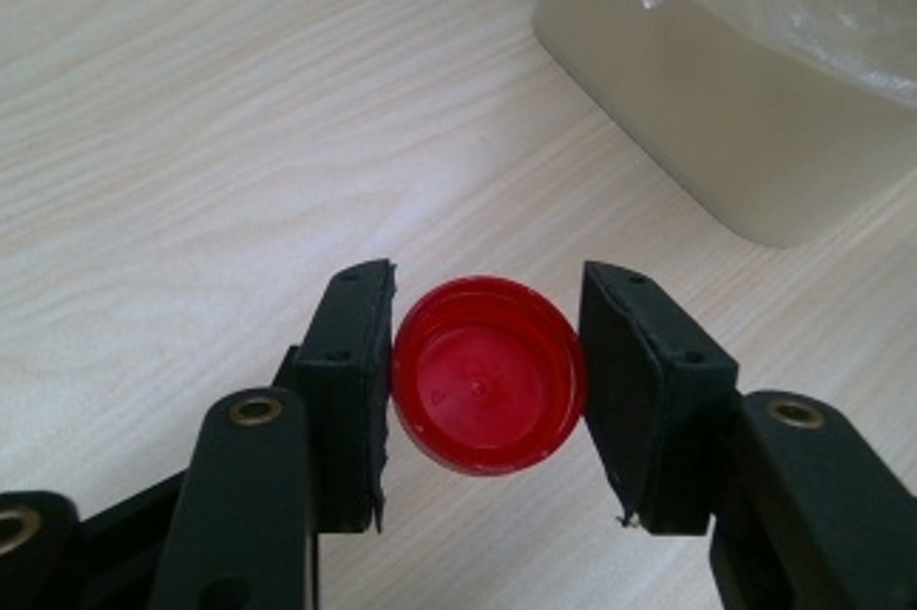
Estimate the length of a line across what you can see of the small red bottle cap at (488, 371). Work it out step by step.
Actual size ≈ 2.9 cm
Edges: (488, 279), (488, 472)
Apparent size = 472 - 279 = 193 px
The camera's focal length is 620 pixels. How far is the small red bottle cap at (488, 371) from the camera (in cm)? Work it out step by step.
Depth = focal length * actual size / apparent size = 620 * 2.9 / 193 = 9.3 cm
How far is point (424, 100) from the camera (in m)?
0.221
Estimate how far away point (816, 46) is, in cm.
13.9
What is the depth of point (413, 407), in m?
0.093
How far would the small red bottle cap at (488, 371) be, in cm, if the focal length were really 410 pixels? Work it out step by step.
Depth = focal length * actual size / apparent size = 410 * 2.9 / 193 = 6.2 cm
